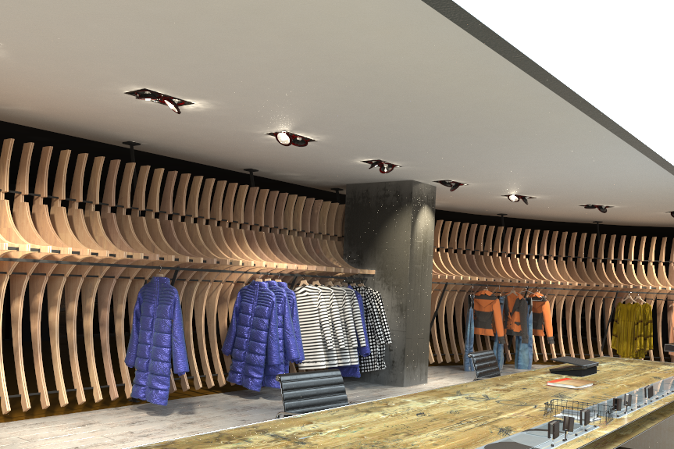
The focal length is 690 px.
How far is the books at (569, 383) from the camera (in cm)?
457.8
